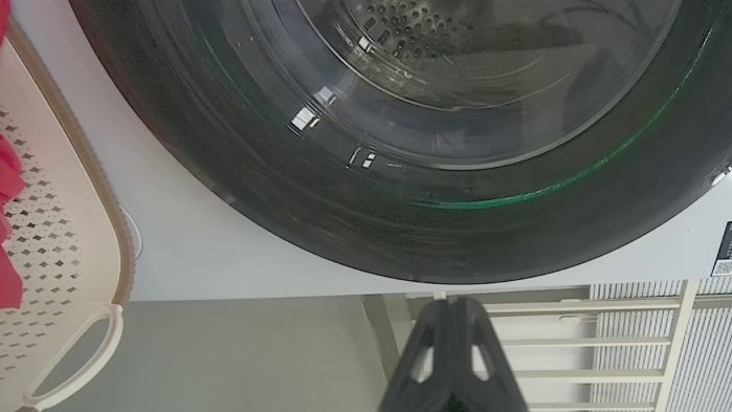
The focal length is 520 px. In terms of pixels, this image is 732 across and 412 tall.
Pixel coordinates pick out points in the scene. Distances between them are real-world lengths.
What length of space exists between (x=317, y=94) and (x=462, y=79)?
0.110m

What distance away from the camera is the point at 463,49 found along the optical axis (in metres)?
0.378

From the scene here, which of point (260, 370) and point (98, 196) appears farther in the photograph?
point (260, 370)

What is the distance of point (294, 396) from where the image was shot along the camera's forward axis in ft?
3.715

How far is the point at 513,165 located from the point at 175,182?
0.923 feet

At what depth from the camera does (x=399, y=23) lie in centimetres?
38.3

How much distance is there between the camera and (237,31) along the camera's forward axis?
0.362m

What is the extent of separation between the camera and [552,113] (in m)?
0.369

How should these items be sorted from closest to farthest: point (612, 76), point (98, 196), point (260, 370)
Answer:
point (612, 76) < point (98, 196) < point (260, 370)

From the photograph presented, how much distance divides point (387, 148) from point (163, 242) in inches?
9.30

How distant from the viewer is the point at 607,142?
346 millimetres

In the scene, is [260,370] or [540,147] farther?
[260,370]

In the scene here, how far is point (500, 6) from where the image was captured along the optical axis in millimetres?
354

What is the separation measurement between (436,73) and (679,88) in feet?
0.563

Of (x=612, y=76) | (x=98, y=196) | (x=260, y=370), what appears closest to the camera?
(x=612, y=76)

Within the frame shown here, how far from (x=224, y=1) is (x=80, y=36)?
122 mm

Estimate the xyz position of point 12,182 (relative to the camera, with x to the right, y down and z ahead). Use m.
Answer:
(-0.265, -0.017, 0.432)

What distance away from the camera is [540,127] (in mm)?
378

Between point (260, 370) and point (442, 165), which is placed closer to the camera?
point (442, 165)

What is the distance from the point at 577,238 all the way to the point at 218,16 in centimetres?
29.2

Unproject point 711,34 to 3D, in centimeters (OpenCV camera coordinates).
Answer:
(21.2, -10.7, 28.9)

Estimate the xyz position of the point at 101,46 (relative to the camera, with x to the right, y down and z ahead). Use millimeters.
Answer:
(-166, -101, 359)

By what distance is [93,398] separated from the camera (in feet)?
2.003
